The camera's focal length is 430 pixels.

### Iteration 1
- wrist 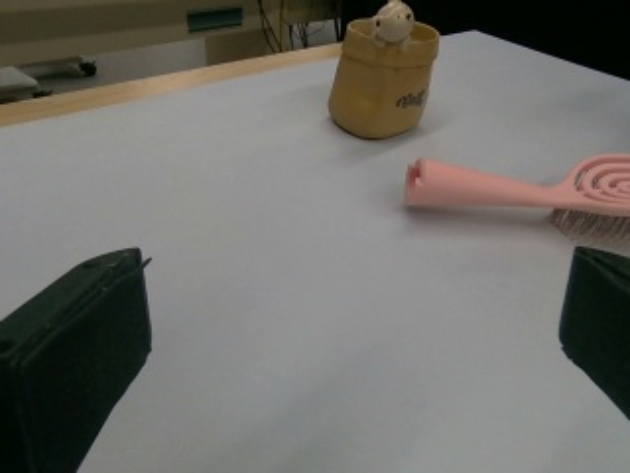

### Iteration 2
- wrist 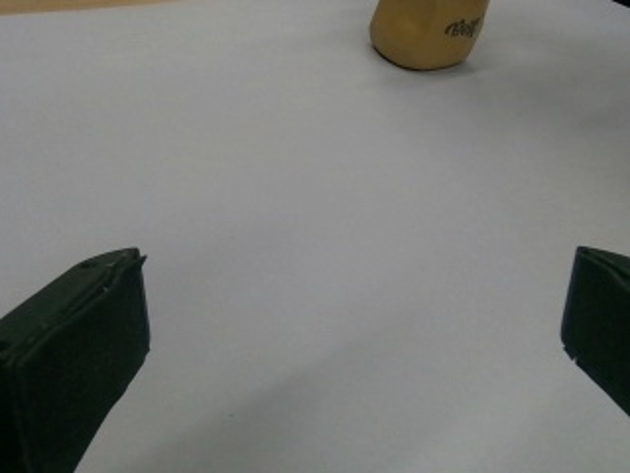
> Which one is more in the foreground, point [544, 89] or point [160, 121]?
Point [160, 121].
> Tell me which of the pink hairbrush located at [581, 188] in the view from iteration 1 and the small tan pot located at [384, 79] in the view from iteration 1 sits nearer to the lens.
The pink hairbrush.
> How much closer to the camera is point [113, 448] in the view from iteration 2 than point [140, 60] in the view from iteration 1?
2.00 metres.
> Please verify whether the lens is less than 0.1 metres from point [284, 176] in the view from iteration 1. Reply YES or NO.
NO.
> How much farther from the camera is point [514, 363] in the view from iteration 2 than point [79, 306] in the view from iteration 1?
0.10 metres.
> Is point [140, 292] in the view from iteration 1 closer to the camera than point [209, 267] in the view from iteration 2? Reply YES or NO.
YES.
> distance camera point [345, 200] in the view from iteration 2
0.21 metres.
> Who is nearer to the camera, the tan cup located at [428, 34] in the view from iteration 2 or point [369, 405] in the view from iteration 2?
Point [369, 405] in the view from iteration 2.
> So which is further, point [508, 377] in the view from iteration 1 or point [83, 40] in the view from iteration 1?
Point [83, 40] in the view from iteration 1.
